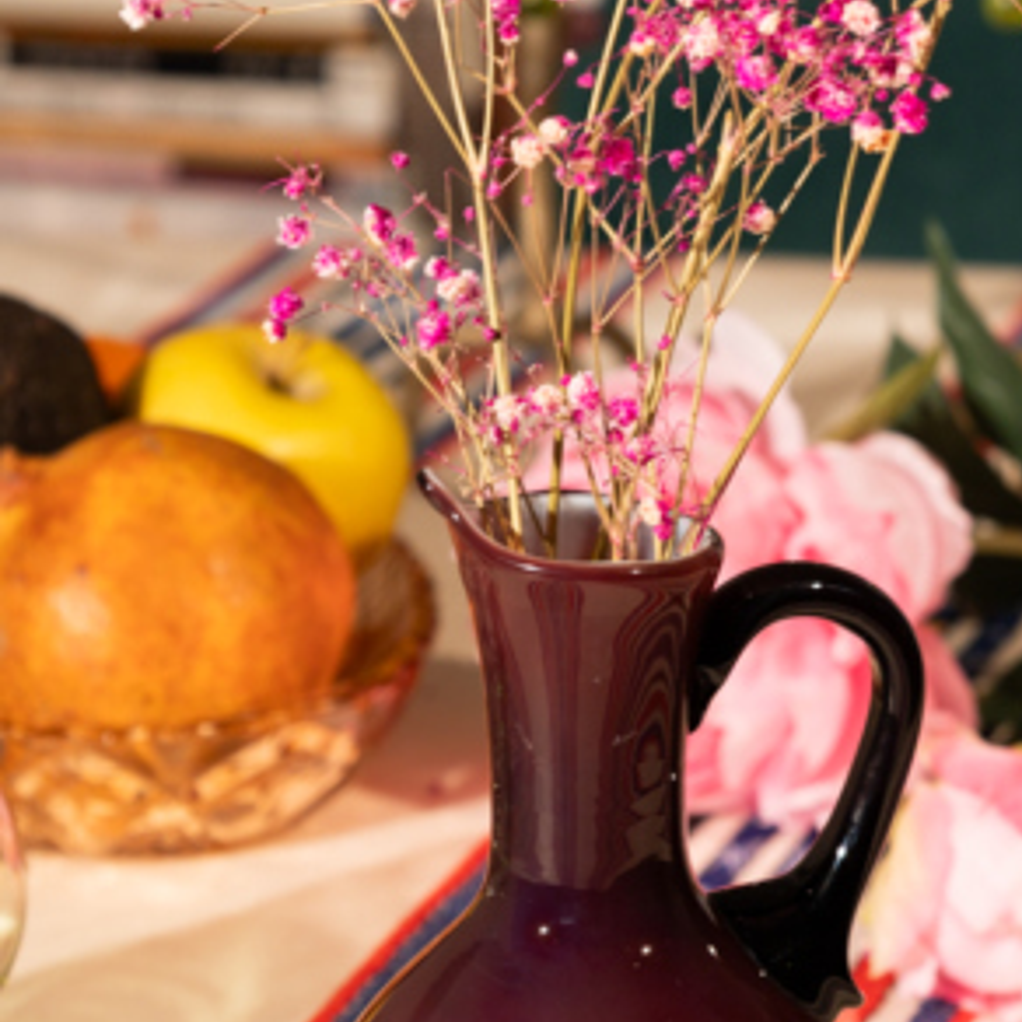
Q1. Distance from the pitcher neck near column 586, row 708 to the green apple near column 288, row 414?
Options: 43.7 inches | 16.3 inches | 26.7 inches
A1. 16.3 inches

Q2. Could you check which is nearer to the camera, the pitcher neck near column 586, row 708 or the green apple near column 288, row 414?
Options: the green apple | the pitcher neck
A2. the pitcher neck

Q3. The surface at column 218, row 918 — depth?
Options: 42.5 inches | 11.7 inches | 80.9 inches | 22.3 inches
A3. 42.5 inches

Q4. Estimate the distance between the camera and the pitcher handle near column 866, row 799.
Options: 32.9 inches | 11.2 inches | 19.2 inches | 6.5 inches
A4. 32.9 inches

Q5. Estimate how far from the lens the surface at column 5, row 383 is.
Options: 44.5 inches | 23.5 inches | 6.6 inches | 12.5 inches
A5. 44.5 inches

Q6. Can you tell if the surface at column 820, row 530 is more than 27 inches away from the camera?
Options: Yes | No
A6. Yes

Q7. Is the camera more than 22 inches away from the surface at column 71, row 379?
Options: No | Yes
A7. Yes

